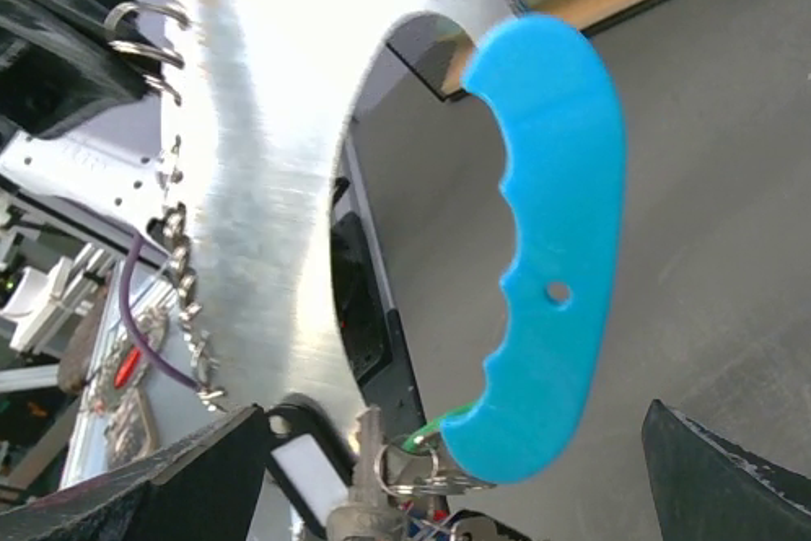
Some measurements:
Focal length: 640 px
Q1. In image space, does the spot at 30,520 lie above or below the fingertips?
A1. In the 2D image, the spot at 30,520 is below the fingertips.

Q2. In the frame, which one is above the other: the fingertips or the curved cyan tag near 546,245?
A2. The curved cyan tag near 546,245 appears above the fingertips in the frame.

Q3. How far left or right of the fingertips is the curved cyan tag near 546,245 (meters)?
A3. Approximately 0.021m to the right.

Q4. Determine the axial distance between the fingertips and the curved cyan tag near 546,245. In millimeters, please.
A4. 27mm in the pointing direction.

